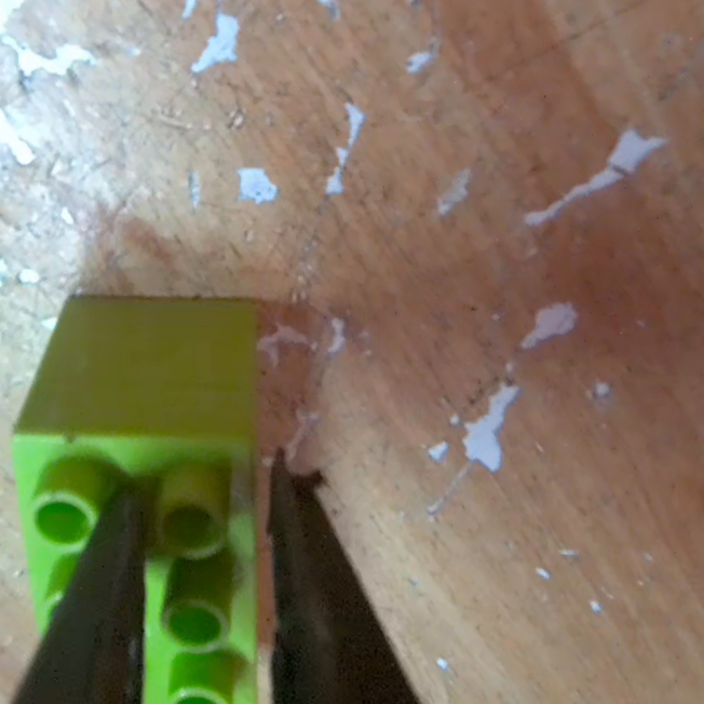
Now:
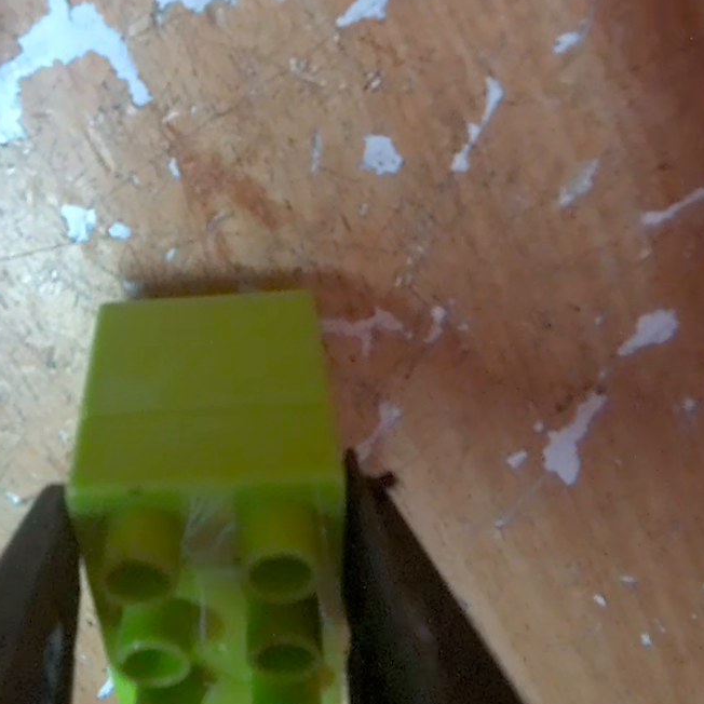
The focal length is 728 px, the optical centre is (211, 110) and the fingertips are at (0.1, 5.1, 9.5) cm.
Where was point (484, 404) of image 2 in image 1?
[397, 402]
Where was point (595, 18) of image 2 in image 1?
[443, 36]
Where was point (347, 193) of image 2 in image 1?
[230, 223]
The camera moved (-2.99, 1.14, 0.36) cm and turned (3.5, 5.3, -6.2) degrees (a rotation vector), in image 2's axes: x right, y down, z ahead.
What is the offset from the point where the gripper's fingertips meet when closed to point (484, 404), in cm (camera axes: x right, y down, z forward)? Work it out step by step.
In image 1: (397, 402)
Lens distortion: small
Without the rotation = (397, 402) rotated by (-3.5, -5.3, 6.2) degrees = (296, 464)
Disparity in x = 296 − 484 = -188 px
Pixels from centre = 296 − 211 = 85 px
Depth = (focal length × move right − pixels from centre × move ahead) ÷ disparity = (728 × (-2.99) − 85 × 0.36) ÷ (-188) = (-2176.72 − 30.6) ÷ (-188) = -2207.32 ÷ (-188) = 11.7 cm
Right of the camera ≈ 4.4 cm
Down from the camera ≈ 4.5 cm
From the fingertips = (right, down, depth) − fingertips = (4.4, 4.5, 11.7) − (0.1, 5.1, 9.5) = (4.3, -0.6, 2.2) cm
Would closing now pinch that exact spot? no
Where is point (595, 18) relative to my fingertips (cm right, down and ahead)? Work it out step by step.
In image 1: (443, 36)
Lens distortion: small
Without the rotation = (443, 36) rotated by (-3.5, -5.3, 6.2) degrees = (374, 103)
Disparity in x = 374 − 595 = -221 px
Pixels from centre = 374 − 211 = 163 px
Depth = (focal length × move right − pixels from centre × move ahead) ÷ disparity = (728 × (-2.99) − 163 × 0.36) ÷ (-221) = (-2176.72 − 58.68) ÷ (-221) = -2235.4 ÷ (-221) = 10.1 cm
Right of the camera = (x − centre x) × depth ÷ focal length = (595 − 211) × 10.1 ÷ 728 = 5.3 cm
Down from the camera = (y − centre y) × depth ÷ focal length = (18 − 110) × 10.1 ÷ 728 = -1.3 cm
From the fingertips = (right, down, depth) − fingertips = (5.3, -1.3, 10.1) − (0.1, 5.1, 9.5) = (5.2, -6.4, 0.6) cm
Would closing now pinch that exact spot? no
